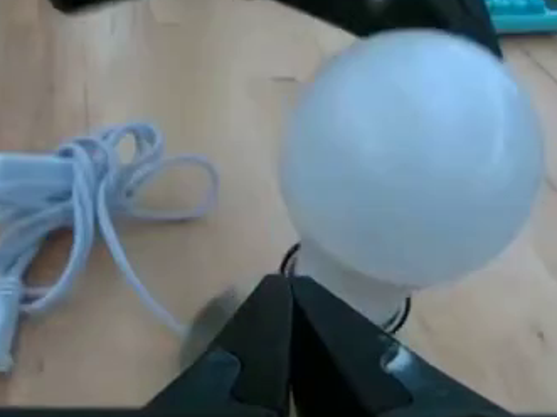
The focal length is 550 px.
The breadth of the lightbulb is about 6.1 cm.
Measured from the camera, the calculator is 46.9 cm away.
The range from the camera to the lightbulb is 11.7 cm.
